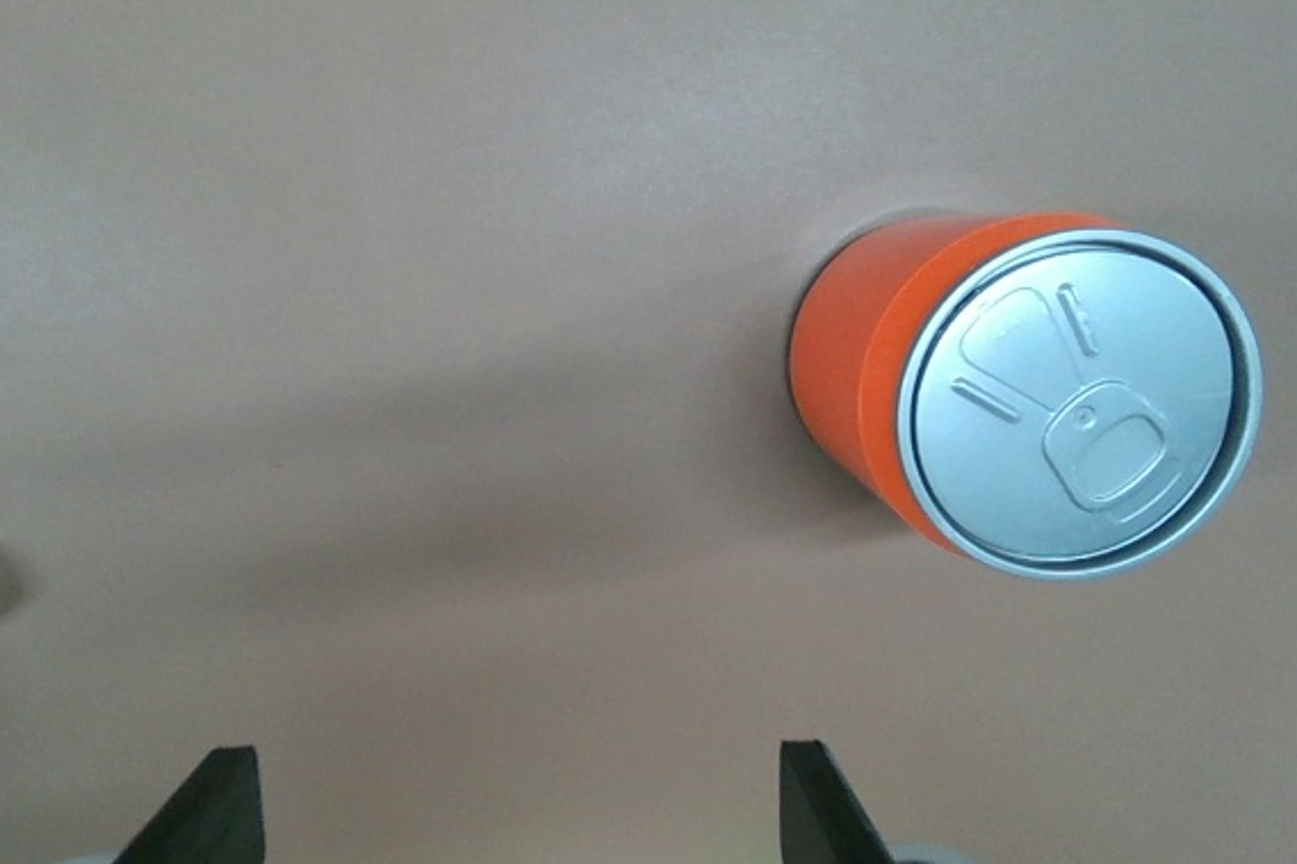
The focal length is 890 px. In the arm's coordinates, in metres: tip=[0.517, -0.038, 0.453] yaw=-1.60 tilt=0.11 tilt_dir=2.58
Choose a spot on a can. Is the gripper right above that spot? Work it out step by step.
Can: pixel (1038, 384)
Where the gripper would land: (594, 382)
Error right in the image ≈ 0.209 m
Error up in the image ≈ 0.030 m
Image right, in the arm's axes = (cos(yaw), sin(yaw)) = (cos(-1.60), sin(-1.60)) = (-0.029, -1.000)
Image up, in the arm's axes = (-sin(yaw), cos(yaw)) = (1.000, -0.029)
Move = error right · image right + error up · image up = 0.209 · (-0.029, -1.000) + 0.030 · (1.000, -0.029) = (0.024, -0.210) m
Target = tip + move = (0.517, -0.038) + (0.024, -0.210) = (0.541, -0.248) m
Distance to move = √(0.024² + (-0.210)²) = 0.211 m
Lined up (within 0.02 m)? 0.211 ≥ 0.02, so no
